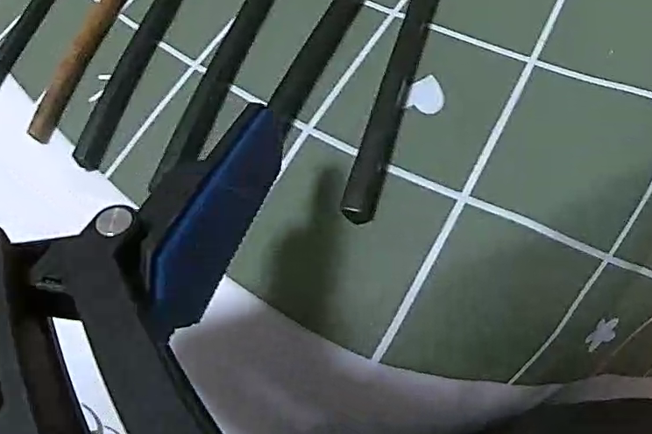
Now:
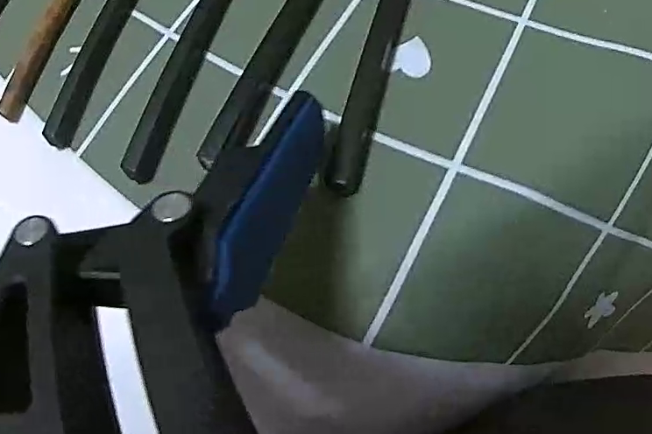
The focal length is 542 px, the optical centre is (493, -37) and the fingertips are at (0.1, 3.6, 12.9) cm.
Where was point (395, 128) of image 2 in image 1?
[408, 161]
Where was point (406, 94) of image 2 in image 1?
[419, 129]
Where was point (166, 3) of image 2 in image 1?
[192, 36]
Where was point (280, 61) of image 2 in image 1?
[302, 95]
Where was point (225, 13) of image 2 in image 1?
[249, 48]
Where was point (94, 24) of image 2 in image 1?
[122, 53]
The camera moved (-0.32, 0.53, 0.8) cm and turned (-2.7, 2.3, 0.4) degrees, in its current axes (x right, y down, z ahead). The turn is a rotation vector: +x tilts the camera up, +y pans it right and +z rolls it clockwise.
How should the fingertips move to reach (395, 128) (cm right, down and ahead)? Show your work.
Match in image 1: (408, 161)
Lens distortion: small
With the camera's turn undone = (408, 161) rotated by (2.7, -2.3, -0.4) degrees = (388, 134)
Shift in x = 388 - 395 = -7 px, too small to triangulate
Depth ~ 12.8 cm
Right of the camera ~ -2.4 cm
Down from the camera ~ 4.1 cm
Offset = (right, down, depth) - fingertips = (-2.4, 4.1, 12.8) - (0.1, 3.6, 12.9) = (-2.5, 0.5, -0.1) cm
Between the fingers? maybe
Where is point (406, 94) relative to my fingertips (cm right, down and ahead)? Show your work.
Match in image 1: (419, 129)
Lens distortion: too large to triangulate
Depth ~ 13.5 cm
Right of the camera = (x - centre x) * depth / focal length = (406 - 493) * 13.5 / 542 = -2.2 cm
Down from the camera = (y - centre y) * depth / focal length = (94 - (-37)) * 13.5 / 542 = 3.3 cm
Offset = (right, down, depth) - fingertips = (-2.2, 3.3, 13.5) - (0.1, 3.6, 12.9) = (-2.3, -0.3, 0.6) cm
Between the fingers? maybe
